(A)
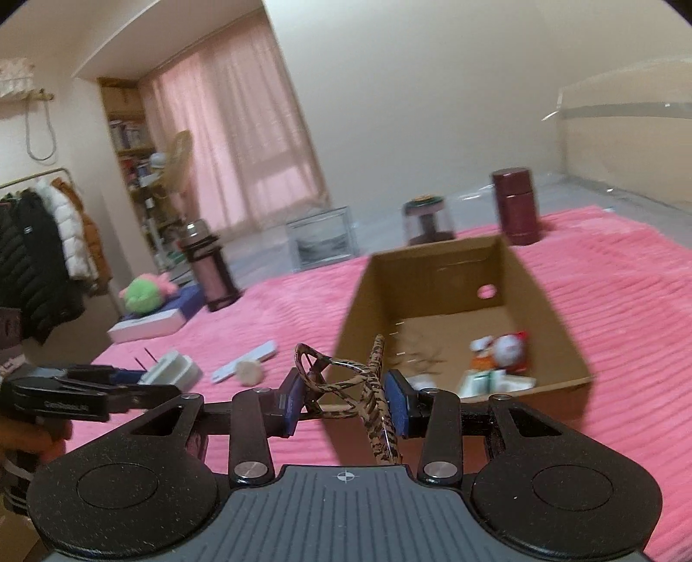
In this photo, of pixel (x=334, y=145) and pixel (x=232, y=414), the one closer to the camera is pixel (x=232, y=414).
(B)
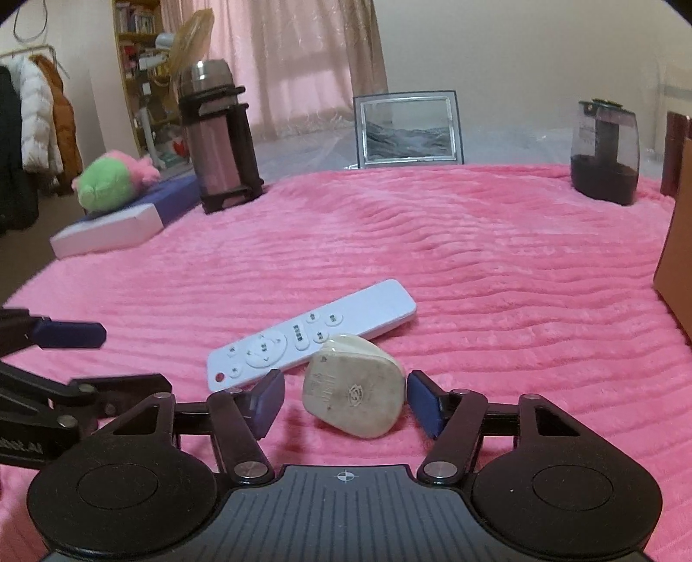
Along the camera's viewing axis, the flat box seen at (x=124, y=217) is 477mm out.
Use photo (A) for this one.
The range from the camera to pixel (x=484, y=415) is 83mm.
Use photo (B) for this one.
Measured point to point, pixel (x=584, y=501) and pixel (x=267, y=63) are 2194mm apart.
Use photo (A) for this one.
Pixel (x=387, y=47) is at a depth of 1184mm.
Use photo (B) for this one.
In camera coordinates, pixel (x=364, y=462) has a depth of 141mm.
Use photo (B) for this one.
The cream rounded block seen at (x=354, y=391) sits 151mm from the camera.
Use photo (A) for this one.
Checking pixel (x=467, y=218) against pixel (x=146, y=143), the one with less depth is pixel (x=467, y=218).
